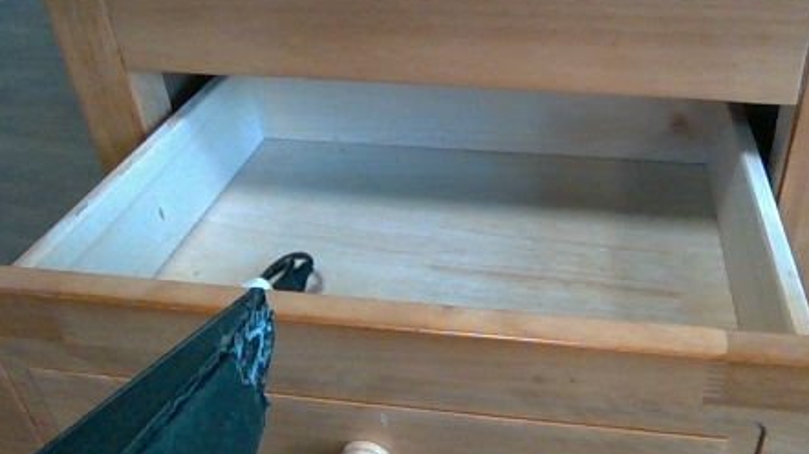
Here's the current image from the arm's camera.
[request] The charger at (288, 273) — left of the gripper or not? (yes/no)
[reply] yes
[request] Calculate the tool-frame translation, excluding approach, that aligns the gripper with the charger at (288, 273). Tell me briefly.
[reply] The gripper should go 4.8 inches left and 7.4 inches down.
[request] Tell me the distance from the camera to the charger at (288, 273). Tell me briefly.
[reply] Roughly 15.5 inches.
